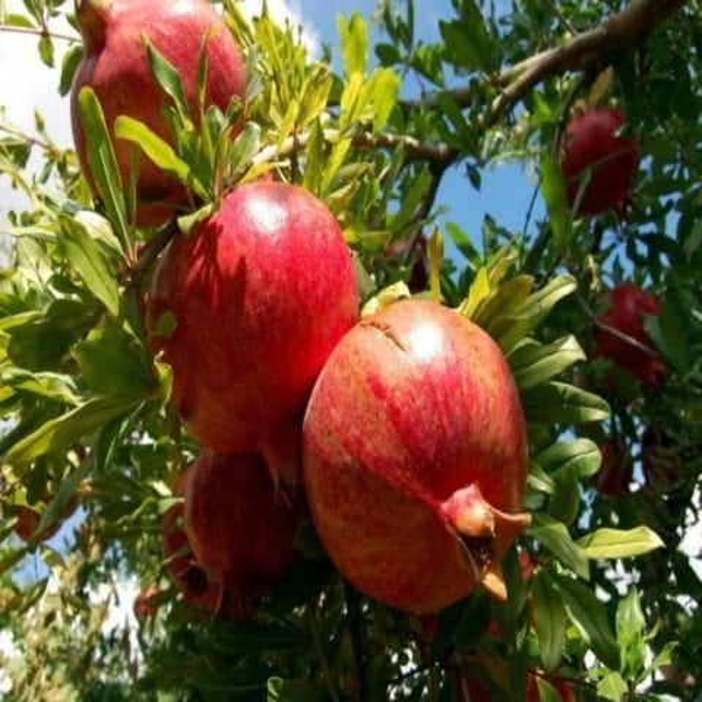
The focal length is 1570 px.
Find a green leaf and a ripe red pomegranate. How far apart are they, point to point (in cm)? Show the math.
Green leaf: at (103, 163), depth ≈ 52.0 cm
Ripe red pomegranate: at (417, 457), depth ≈ 47.4 cm
Difference in the image plane ≈ 13.9 cm
Depth difference = 52.0 − 47.4 = 4.6 cm
Distance = √(difference in the image plane² + depth difference²) = √(13.9² + 4.6²) = 14.6 cm
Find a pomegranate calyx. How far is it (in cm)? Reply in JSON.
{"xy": [483, 534], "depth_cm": 46.5}
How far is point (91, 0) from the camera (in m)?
0.561
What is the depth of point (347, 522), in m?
0.483
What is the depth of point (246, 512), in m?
0.560
